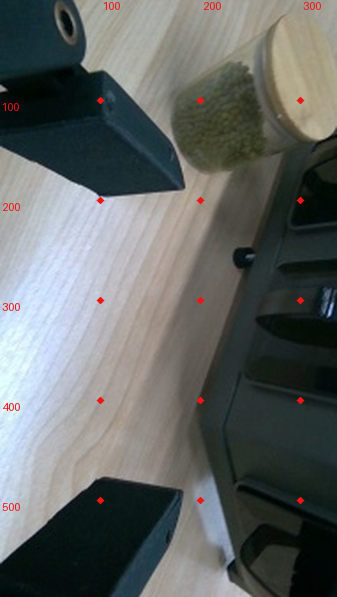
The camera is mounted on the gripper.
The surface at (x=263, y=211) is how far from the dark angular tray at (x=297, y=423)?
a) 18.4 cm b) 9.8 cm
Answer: a
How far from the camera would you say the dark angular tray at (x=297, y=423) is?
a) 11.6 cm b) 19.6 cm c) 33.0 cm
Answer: b
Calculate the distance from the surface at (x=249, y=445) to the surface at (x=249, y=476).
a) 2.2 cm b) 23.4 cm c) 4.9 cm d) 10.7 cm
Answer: a
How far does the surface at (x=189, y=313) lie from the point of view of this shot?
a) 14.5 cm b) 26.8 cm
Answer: b
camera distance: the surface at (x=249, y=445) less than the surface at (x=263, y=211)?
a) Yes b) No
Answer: a
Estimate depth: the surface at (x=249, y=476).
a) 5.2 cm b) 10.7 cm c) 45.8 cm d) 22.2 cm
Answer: d
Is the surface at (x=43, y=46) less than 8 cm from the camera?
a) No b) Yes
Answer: b
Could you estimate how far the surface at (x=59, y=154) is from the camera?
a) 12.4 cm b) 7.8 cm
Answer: b
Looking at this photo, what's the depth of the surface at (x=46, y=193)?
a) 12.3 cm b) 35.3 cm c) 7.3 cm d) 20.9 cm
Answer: d
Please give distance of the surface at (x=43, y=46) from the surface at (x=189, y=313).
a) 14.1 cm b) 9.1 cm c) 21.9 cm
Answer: c
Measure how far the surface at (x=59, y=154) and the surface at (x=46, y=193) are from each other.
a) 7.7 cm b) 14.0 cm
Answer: b
